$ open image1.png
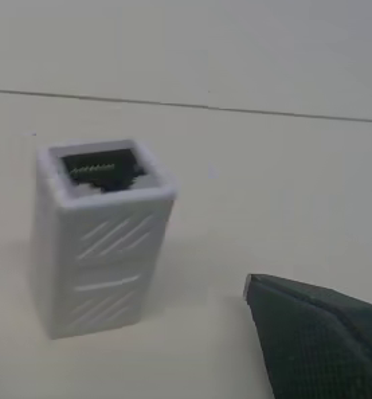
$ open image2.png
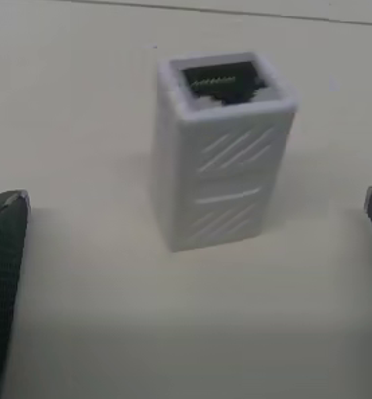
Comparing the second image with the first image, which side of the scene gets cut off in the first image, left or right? left
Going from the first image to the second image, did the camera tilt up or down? down
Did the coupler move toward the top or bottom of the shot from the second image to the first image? bottom
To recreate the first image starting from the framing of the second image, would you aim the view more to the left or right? right
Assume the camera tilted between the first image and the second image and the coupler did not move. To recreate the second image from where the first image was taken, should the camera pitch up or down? down
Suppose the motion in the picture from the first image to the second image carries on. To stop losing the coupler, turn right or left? right
